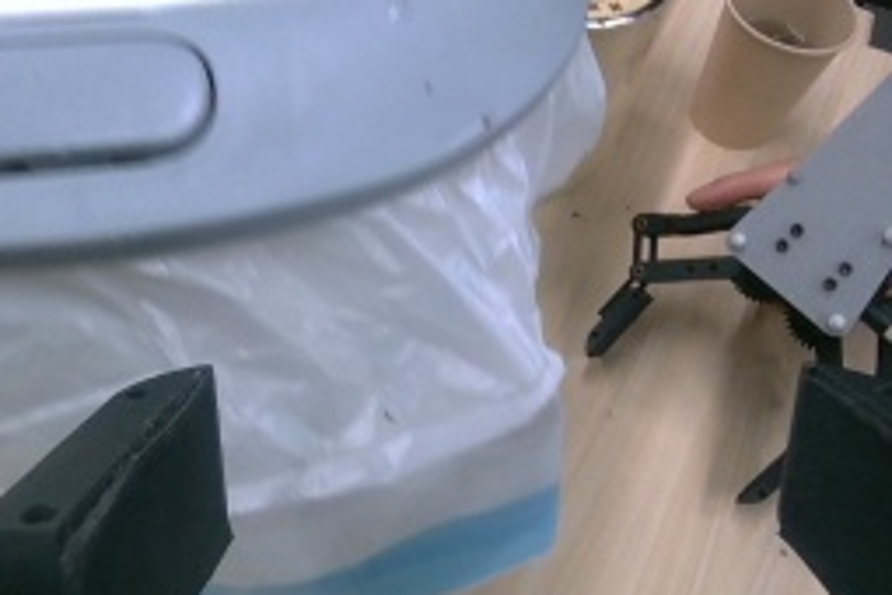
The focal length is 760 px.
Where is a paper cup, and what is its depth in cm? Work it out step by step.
Location: (788, 19)
Edge pixels: (714, 32), (811, 80)
Apparent size = √((811 − 714)² + (80 − 32)²) = 108 px
True size ≈ 5.8 cm
Distance from the camera = focal length × true size ÷ apparent size = 760 × 5.8 ÷ 108 = 40.8 cm
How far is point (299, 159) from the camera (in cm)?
10.9
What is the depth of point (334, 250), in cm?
11.6
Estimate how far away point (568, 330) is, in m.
0.390
